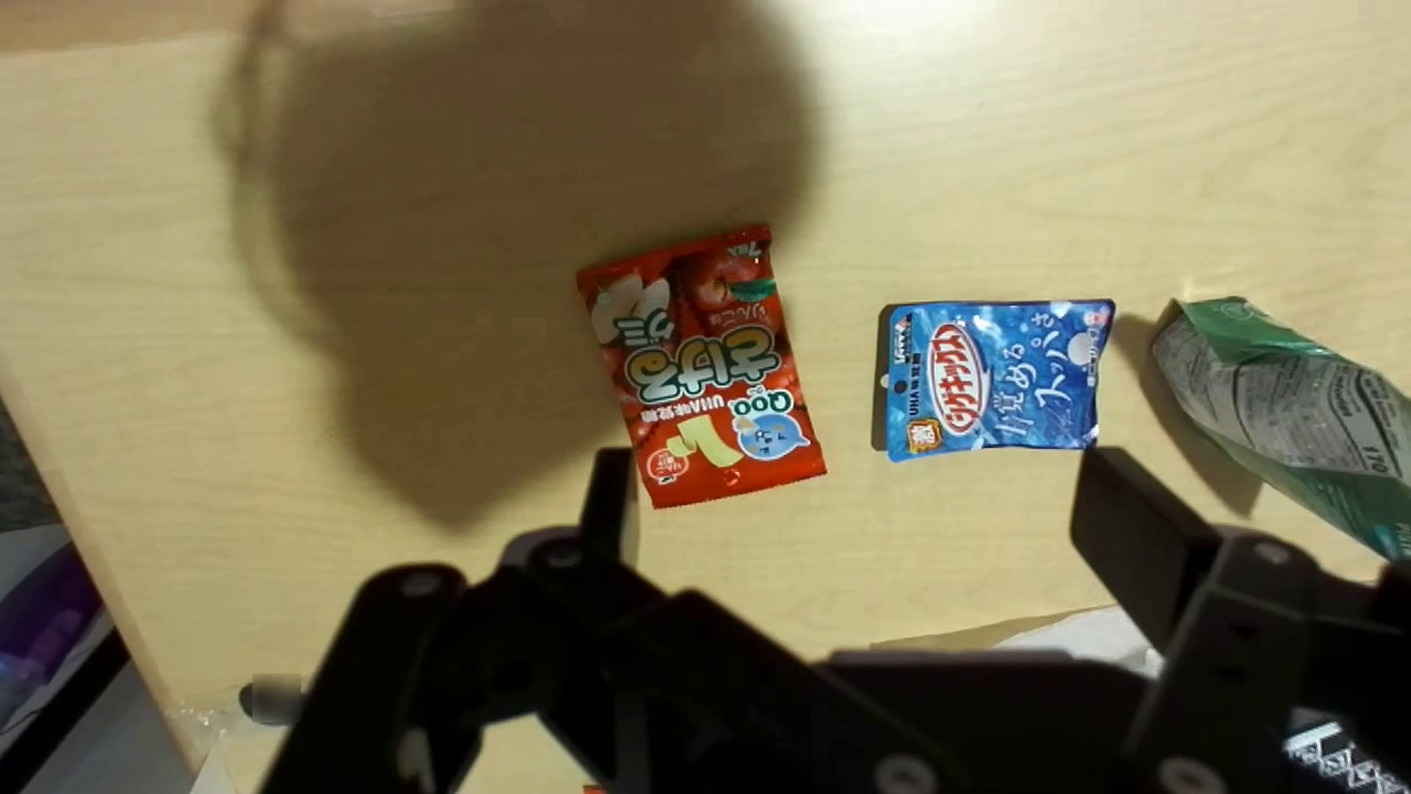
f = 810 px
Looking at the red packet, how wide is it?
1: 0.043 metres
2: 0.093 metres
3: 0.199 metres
2
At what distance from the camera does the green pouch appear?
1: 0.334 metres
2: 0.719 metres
1
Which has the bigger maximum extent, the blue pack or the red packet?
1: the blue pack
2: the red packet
2
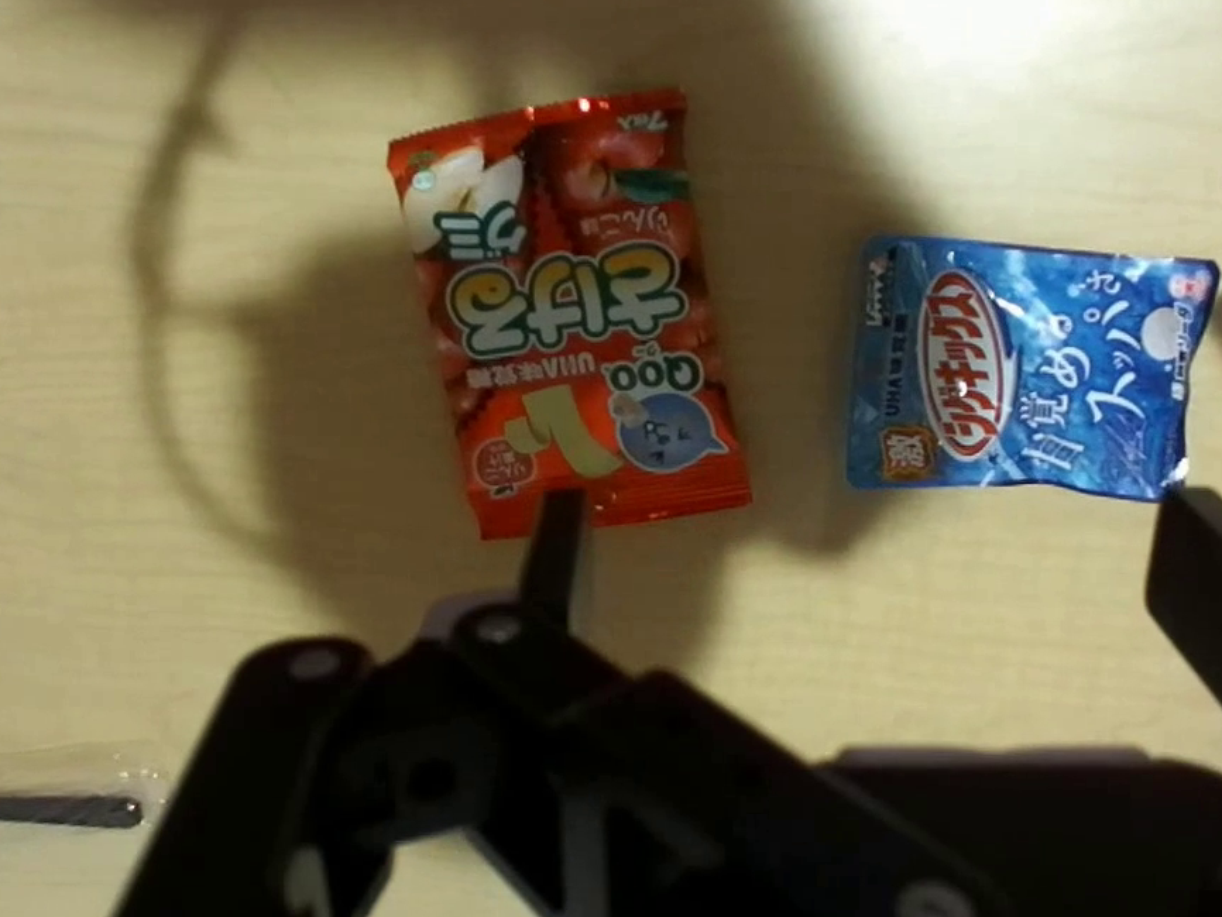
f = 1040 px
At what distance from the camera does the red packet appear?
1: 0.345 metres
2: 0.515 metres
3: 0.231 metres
1
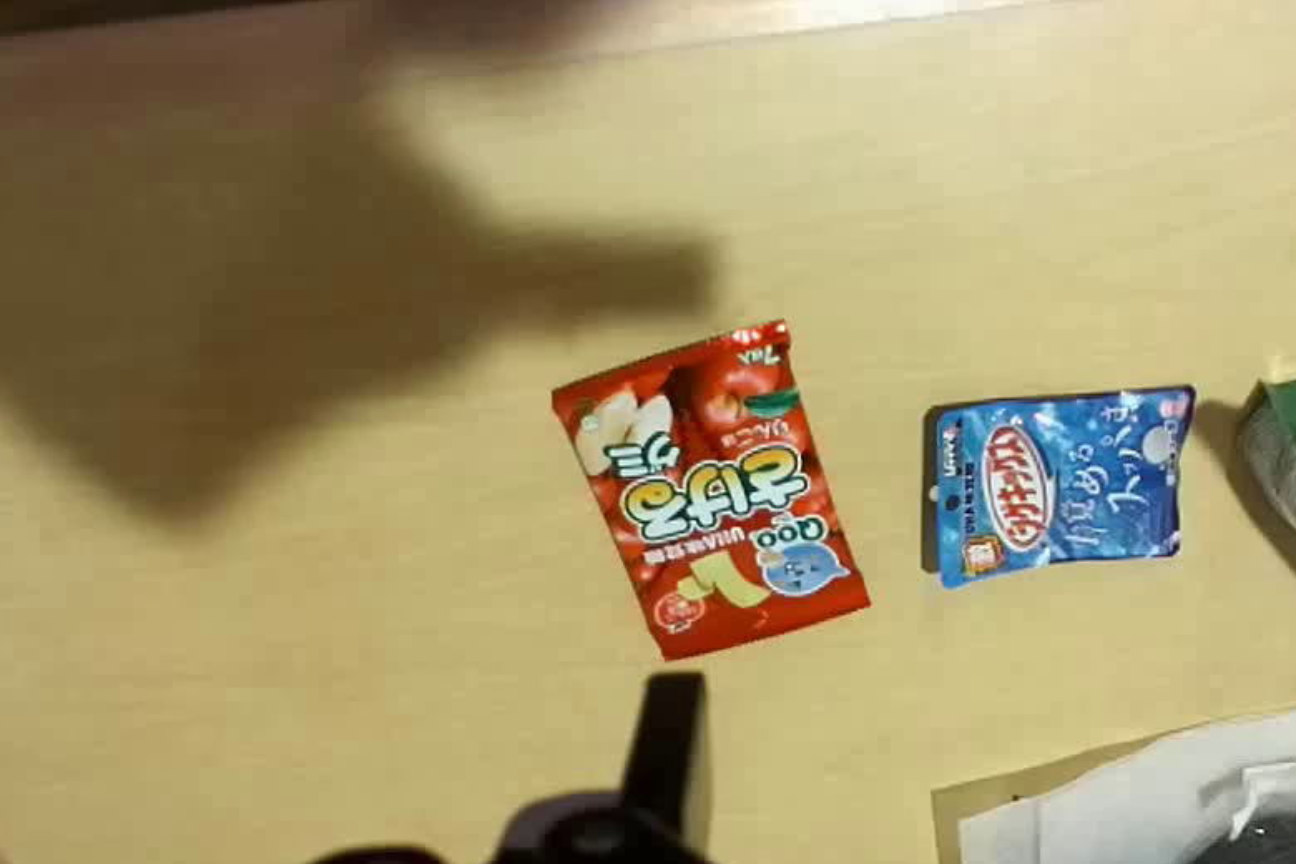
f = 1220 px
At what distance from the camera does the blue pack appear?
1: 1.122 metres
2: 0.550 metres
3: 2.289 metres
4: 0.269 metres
2
